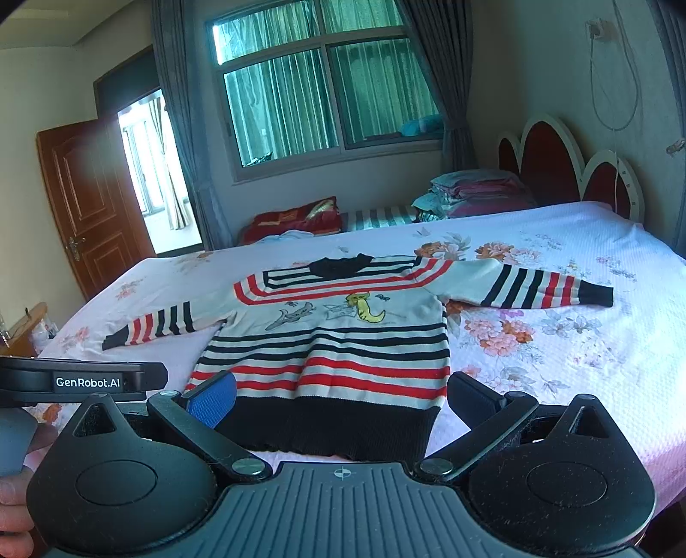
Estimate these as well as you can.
> What's the distance to the spot at (316, 129) from the camera position?
(a) 2.13 m
(b) 4.19 m
a
> the depth at the spot at (517, 246)?
(a) 0.39 m
(b) 0.70 m
b
> How far back from the lens is the spot at (126, 245)?
(a) 2.33 m
(b) 4.03 m
a
> Say which is nearer to the lens: the spot at (534, 63) or the spot at (86, 332).
(a) the spot at (534, 63)
(b) the spot at (86, 332)
b
> How far away does the spot at (182, 164) sit from the point where this was shot?
(a) 2.02 m
(b) 4.12 m
(c) 0.99 m
(d) 0.49 m
a
